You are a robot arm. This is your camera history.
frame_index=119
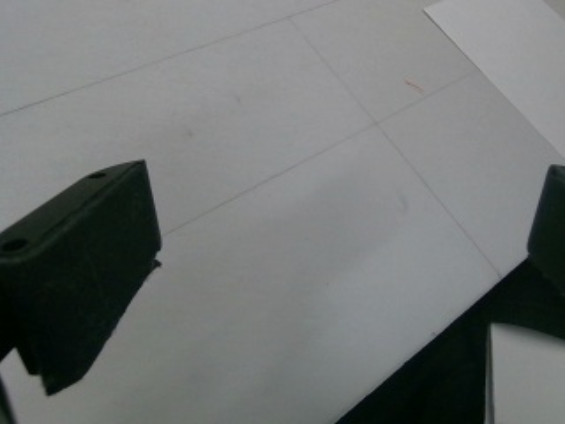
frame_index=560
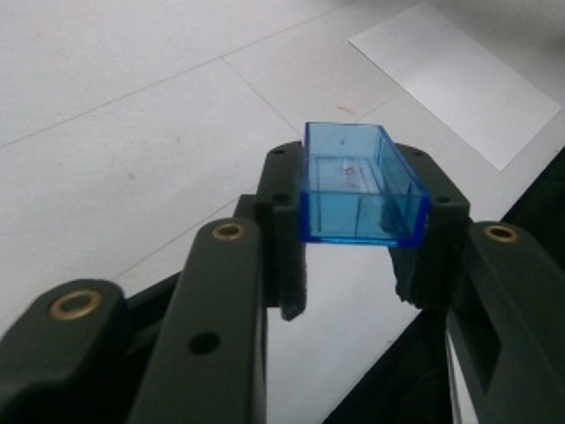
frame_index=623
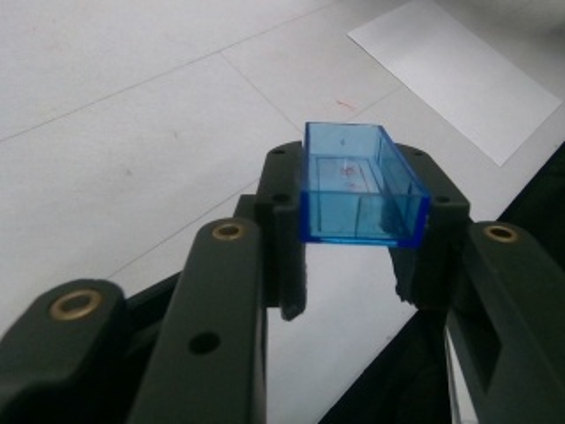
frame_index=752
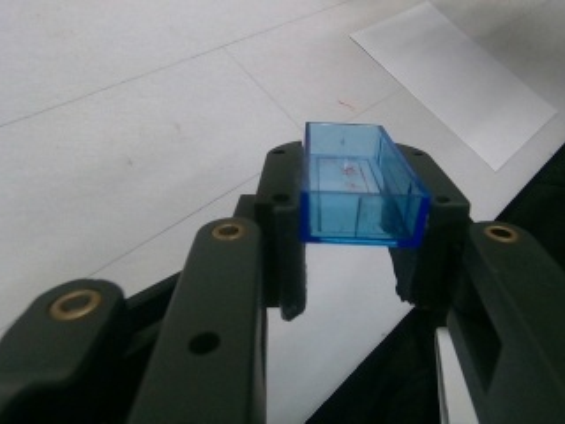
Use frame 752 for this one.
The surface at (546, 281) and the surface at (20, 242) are 20 cm apart.
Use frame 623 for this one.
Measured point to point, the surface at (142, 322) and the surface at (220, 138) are 16 cm apart.
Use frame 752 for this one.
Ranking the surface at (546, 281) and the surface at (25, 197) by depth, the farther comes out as the surface at (25, 197).
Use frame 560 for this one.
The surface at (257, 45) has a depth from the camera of 27 cm.
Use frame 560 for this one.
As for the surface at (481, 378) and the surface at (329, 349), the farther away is the surface at (329, 349).
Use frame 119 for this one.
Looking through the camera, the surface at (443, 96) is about 23 cm away.
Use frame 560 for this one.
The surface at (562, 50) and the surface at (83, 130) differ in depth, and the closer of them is the surface at (83, 130).
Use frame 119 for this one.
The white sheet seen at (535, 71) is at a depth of 25 cm.
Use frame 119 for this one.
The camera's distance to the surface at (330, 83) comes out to 23 cm.
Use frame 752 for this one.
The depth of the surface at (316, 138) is 13 cm.
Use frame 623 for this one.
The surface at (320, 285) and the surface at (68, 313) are 14 cm apart.
